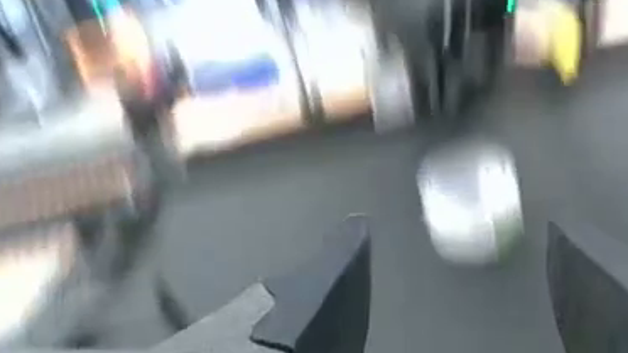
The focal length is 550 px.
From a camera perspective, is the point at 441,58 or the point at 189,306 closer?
the point at 441,58

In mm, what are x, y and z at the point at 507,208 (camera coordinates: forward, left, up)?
(437, -160, -27)

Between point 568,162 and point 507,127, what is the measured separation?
9.1 centimetres

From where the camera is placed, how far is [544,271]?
0.385 metres

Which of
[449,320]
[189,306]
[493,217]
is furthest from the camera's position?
[189,306]

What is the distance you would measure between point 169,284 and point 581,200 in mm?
372

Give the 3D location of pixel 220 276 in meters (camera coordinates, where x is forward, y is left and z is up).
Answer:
(0.516, 0.081, -0.089)

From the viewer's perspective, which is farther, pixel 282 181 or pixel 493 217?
pixel 282 181

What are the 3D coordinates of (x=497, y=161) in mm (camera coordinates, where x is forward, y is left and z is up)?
(459, -160, 13)

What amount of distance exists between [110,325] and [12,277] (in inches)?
7.06

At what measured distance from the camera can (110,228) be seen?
0.623 m

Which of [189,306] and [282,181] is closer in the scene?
[189,306]

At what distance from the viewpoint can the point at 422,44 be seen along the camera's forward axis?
0.414 m

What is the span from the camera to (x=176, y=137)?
0.762 metres

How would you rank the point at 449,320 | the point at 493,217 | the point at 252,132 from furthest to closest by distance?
the point at 252,132 > the point at 493,217 > the point at 449,320

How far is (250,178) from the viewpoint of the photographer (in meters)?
0.637

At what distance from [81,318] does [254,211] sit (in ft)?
0.577

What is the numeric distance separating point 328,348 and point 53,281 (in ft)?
1.913

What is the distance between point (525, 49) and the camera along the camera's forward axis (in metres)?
0.346

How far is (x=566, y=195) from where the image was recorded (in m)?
0.438

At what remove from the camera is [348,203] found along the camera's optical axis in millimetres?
537

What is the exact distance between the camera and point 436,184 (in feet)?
1.513

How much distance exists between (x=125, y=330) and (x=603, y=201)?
415 mm
